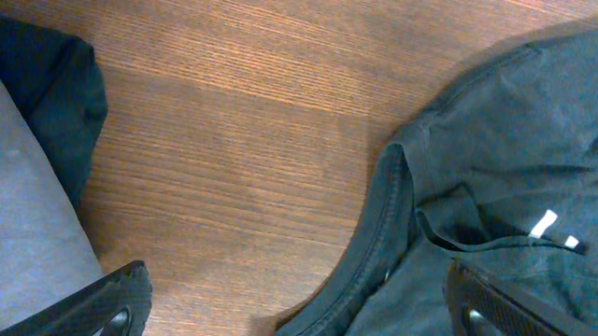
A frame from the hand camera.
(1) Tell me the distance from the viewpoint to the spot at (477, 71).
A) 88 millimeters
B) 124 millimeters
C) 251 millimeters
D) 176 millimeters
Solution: C
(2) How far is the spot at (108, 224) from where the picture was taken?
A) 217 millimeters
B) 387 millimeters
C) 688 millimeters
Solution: A
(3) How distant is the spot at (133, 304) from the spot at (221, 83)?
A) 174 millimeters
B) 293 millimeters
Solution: A
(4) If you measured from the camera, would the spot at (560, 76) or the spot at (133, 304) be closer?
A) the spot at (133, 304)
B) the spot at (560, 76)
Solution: A
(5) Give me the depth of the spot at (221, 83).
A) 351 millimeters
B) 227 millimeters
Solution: B
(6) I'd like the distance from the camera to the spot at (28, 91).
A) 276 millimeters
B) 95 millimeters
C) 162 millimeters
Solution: C
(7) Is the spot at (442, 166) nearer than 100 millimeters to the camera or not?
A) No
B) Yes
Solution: A
